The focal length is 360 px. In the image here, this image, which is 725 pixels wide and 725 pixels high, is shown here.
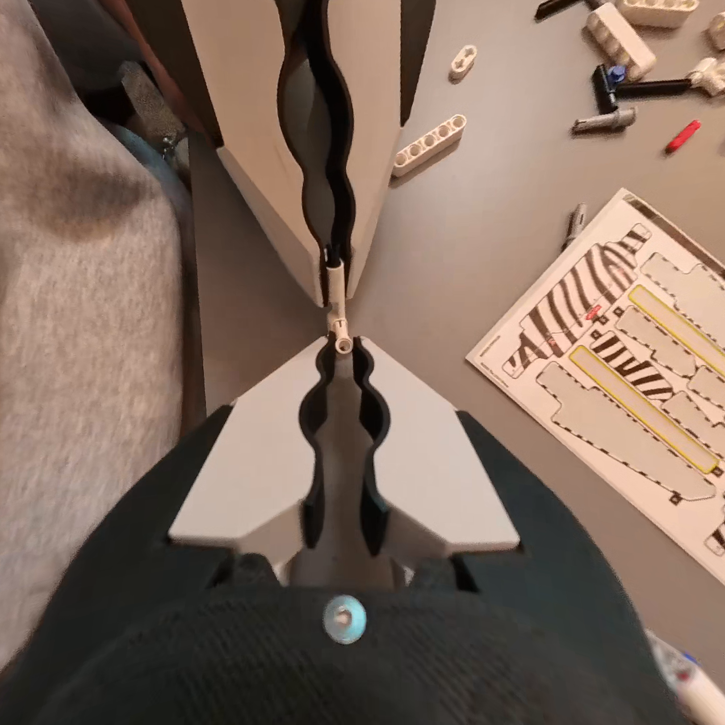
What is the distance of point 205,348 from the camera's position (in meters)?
0.17

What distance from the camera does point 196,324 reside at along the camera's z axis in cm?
18.6

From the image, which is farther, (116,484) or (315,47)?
(116,484)

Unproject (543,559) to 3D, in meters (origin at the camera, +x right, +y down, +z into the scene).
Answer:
(0.030, 0.034, 0.062)

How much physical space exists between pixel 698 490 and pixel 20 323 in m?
0.28

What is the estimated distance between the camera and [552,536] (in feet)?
0.21

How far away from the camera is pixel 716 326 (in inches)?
6.46

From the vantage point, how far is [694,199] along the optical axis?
0.17 meters

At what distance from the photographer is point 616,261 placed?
0.17 metres

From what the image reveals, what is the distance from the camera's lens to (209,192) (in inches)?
7.25

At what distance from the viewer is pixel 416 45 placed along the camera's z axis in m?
0.12

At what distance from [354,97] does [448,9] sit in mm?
127

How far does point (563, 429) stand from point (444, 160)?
0.14 meters

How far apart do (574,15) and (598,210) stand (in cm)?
10.0

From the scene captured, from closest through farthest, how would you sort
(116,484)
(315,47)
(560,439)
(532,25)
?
(315,47)
(116,484)
(560,439)
(532,25)

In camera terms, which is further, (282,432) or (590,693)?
(282,432)

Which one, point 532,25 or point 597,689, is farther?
point 532,25

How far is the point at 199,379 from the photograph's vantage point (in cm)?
18.0

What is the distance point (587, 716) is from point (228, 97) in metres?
0.15

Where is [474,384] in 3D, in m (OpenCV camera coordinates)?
(0.051, 0.011, 0.169)

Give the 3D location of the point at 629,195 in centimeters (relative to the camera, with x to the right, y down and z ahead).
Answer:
(12.0, -7.5, 17.1)

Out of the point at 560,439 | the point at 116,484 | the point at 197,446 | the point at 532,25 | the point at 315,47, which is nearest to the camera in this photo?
the point at 197,446

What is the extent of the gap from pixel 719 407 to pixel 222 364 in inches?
8.76
